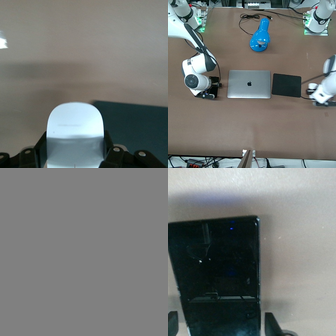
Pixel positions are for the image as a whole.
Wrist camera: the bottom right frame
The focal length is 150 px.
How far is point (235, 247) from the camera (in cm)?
11.2
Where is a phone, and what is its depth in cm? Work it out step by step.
Location: (217, 284)
Opposite edges: (177, 286), (260, 284)
Size in pixels = √((260 - 177)² + (286 - 284)²) = 83 px
True size ≈ 7.0 cm
Distance from the camera = focal length × true size / size in pixels = 150 × 7.0 / 83 = 12.7 cm
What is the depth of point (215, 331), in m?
0.143
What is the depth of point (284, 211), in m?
0.112
